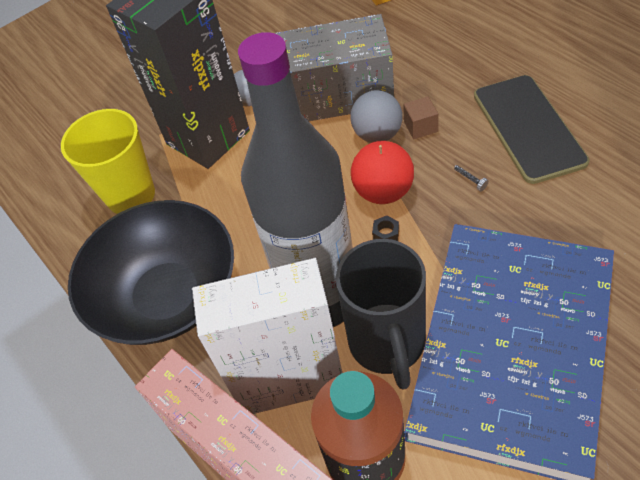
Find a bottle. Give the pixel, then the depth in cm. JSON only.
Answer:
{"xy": [360, 428], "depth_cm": 48.0}

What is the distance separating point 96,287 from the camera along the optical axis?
68.8 centimetres

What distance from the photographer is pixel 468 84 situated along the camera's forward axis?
81.8cm

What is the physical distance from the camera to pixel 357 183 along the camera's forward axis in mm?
703

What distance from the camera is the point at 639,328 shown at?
619mm

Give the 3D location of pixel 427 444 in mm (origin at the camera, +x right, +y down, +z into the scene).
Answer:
(89, 170, 581)

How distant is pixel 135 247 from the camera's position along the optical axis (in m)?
0.718

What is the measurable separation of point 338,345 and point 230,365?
139 millimetres

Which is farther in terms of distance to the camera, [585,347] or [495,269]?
[495,269]

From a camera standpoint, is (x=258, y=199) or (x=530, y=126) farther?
(x=530, y=126)

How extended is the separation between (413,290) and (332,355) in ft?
0.333

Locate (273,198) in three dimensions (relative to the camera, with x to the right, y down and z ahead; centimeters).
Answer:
(-3.3, -3.0, 50.2)

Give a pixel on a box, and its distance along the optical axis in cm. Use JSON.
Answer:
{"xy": [338, 64], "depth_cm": 75.0}

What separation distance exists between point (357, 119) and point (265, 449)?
38.2 cm

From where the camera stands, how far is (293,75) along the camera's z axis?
2.477ft

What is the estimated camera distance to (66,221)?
771mm

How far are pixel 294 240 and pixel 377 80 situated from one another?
308mm

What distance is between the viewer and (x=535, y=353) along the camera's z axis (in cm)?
59.2

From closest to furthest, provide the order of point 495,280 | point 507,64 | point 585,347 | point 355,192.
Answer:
point 585,347 → point 495,280 → point 355,192 → point 507,64
